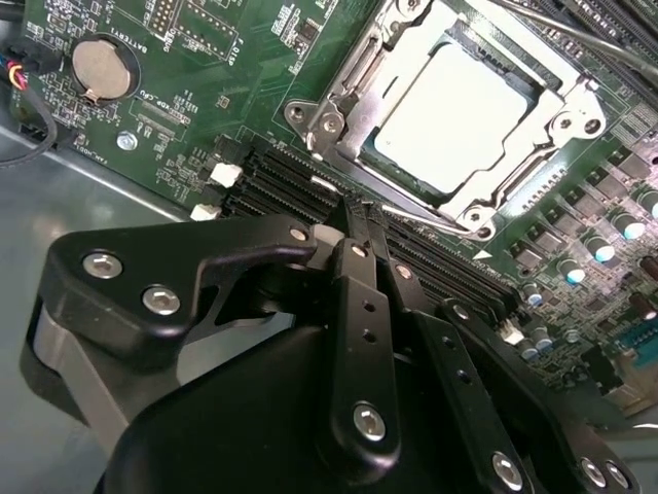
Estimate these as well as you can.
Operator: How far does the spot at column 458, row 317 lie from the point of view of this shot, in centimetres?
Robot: roughly 11.4 centimetres
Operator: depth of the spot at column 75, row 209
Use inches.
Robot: roughly 5.9 inches
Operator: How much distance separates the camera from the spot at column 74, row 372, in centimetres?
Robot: roughly 6.8 centimetres
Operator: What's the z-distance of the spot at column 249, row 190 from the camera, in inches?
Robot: roughly 6.5 inches
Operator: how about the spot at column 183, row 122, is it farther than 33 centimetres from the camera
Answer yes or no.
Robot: no
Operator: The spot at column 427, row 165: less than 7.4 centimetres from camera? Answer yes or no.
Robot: no
